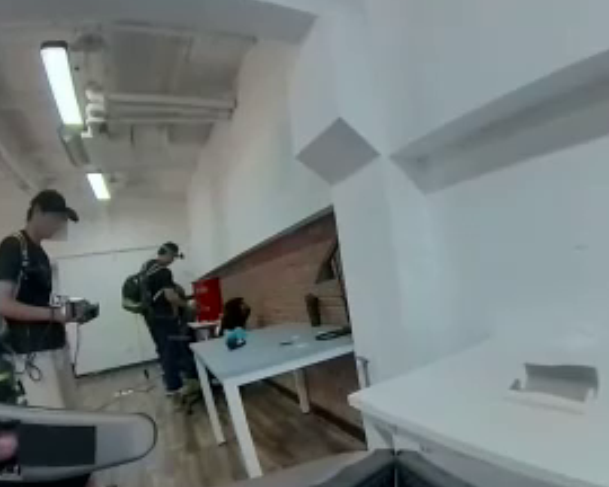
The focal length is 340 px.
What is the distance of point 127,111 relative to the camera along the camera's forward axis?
10.106 ft

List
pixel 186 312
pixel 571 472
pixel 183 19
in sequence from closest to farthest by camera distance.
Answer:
pixel 571 472 → pixel 183 19 → pixel 186 312

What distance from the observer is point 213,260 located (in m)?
4.52

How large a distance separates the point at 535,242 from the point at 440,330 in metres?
0.52

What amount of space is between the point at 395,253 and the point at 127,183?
214.27 inches

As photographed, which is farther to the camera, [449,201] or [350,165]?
[350,165]

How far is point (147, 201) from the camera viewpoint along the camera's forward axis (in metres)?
5.60

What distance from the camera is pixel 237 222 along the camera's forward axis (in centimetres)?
328.3

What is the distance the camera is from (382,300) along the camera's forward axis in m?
1.29

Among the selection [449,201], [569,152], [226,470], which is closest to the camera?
[569,152]

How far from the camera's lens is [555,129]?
779 mm

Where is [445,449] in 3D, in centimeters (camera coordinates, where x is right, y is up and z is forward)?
(23.0, -36.5, 49.5)

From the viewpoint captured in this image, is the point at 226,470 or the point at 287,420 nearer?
the point at 226,470

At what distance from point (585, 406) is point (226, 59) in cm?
350.7

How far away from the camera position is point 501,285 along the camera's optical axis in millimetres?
973

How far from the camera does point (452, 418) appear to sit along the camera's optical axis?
1.783ft

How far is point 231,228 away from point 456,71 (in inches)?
114.23

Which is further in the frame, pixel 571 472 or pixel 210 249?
pixel 210 249

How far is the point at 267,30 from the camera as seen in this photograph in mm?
1429

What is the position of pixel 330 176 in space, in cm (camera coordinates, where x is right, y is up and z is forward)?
(10.9, 30.0, 154.0)

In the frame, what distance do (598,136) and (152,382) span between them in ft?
16.98

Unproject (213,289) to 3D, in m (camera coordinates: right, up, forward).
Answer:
(-1.087, -0.529, 4.117)

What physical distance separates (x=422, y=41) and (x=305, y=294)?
1711 millimetres
